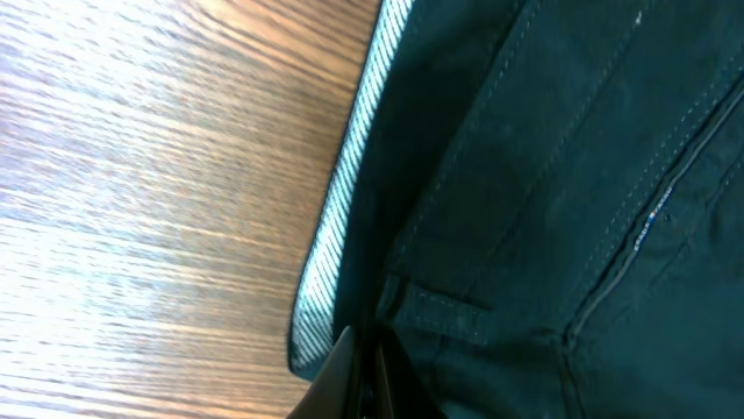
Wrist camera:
To bring the tool in line with the dark cloth at (543,250), nudge it right.
Along where the gripper points, the separation between its tips and the dark cloth at (543,250) is 6.0 cm.
